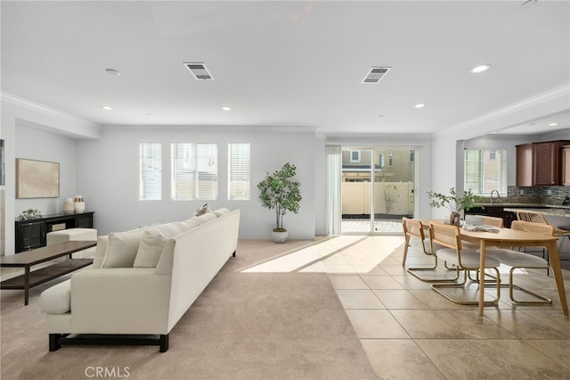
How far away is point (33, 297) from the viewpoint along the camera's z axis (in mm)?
3119

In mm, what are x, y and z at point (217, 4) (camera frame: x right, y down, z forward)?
(-519, -1426, 2156)

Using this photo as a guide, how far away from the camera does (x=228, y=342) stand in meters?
2.28

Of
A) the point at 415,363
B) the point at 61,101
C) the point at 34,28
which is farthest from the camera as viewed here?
the point at 61,101

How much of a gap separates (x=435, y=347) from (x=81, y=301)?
2780 mm

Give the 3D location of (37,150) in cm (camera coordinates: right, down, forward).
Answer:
(-494, -79, 558)

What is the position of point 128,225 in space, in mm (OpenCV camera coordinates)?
(-3710, 835, 6633)

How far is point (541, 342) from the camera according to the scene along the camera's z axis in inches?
91.4

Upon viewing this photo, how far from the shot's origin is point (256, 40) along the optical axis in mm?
2672

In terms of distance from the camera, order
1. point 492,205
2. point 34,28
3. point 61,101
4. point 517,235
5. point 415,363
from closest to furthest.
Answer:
point 415,363
point 34,28
point 517,235
point 61,101
point 492,205

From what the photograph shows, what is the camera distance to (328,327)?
8.29 ft

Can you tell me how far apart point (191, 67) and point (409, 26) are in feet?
7.75

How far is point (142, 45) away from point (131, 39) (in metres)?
0.12

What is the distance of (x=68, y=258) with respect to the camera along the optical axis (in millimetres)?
4242

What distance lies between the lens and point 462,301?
3123 mm

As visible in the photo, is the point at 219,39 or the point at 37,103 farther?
the point at 37,103

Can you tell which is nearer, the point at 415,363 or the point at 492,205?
the point at 415,363

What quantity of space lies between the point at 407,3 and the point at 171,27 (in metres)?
1.96

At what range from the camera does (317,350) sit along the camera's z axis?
2184 millimetres

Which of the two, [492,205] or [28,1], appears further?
[492,205]

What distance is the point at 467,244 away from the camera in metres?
3.91

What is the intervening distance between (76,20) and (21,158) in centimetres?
434

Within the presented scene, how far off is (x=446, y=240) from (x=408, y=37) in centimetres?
230
